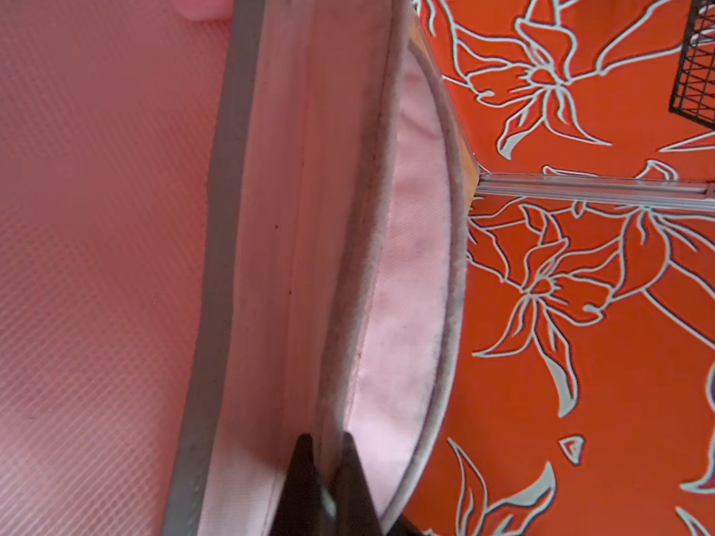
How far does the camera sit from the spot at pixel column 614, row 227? 687 mm
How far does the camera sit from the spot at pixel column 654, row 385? 594 mm
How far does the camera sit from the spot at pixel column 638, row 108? 528 mm
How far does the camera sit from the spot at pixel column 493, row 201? 816 mm
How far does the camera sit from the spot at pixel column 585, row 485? 596 mm
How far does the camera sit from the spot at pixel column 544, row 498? 614 mm
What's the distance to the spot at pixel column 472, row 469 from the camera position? 674 mm
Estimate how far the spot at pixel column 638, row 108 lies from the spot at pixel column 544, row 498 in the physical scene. 585 mm
